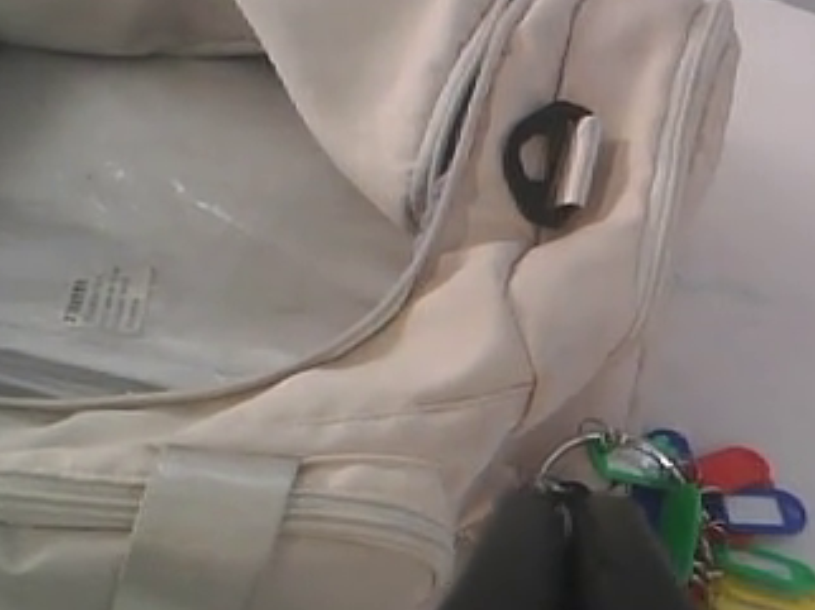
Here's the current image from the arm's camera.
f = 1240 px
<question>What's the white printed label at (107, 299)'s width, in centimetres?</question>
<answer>3.0 cm.</answer>
